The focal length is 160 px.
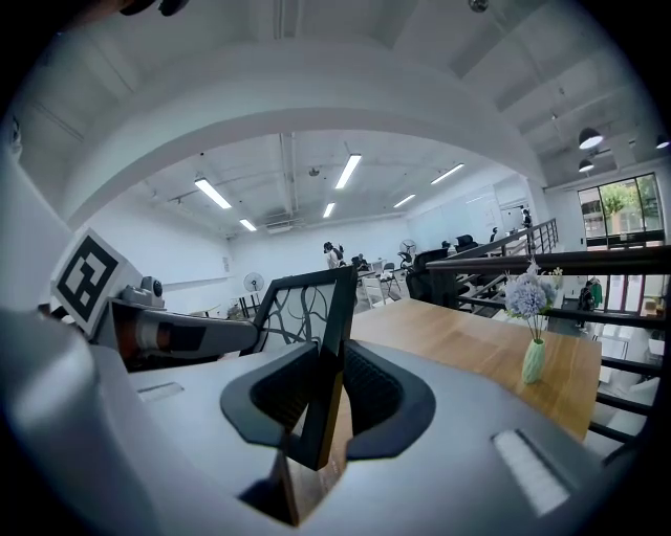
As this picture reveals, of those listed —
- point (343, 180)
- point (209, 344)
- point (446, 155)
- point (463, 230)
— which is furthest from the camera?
point (463, 230)

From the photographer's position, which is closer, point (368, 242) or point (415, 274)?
point (415, 274)

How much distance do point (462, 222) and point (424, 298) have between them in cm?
518.0

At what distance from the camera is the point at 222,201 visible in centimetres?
267.4

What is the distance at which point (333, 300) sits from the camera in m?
0.126

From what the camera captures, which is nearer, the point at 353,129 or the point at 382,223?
the point at 353,129

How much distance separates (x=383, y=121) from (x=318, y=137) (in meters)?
2.240

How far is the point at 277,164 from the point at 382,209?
15.473ft

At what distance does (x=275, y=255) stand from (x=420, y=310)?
5629mm

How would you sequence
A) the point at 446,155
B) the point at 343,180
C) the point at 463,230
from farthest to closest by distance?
the point at 463,230, the point at 446,155, the point at 343,180

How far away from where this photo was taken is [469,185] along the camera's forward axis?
389.9 centimetres

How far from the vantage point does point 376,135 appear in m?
2.794

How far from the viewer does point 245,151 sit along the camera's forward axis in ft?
7.425

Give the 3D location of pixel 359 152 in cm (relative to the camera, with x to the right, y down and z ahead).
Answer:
(59.7, -273.8, 332.2)

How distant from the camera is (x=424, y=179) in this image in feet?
16.728

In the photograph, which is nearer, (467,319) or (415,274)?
(467,319)

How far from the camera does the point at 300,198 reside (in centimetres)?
502.8

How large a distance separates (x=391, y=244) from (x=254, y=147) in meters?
5.784

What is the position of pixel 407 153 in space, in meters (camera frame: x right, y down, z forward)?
(1.974, -3.041, 3.533)

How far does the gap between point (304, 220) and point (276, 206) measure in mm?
1224

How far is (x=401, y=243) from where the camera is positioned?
21.259 feet

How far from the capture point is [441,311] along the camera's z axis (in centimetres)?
79.8

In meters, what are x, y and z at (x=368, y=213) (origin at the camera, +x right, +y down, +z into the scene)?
(1.411, -2.171, 6.276)
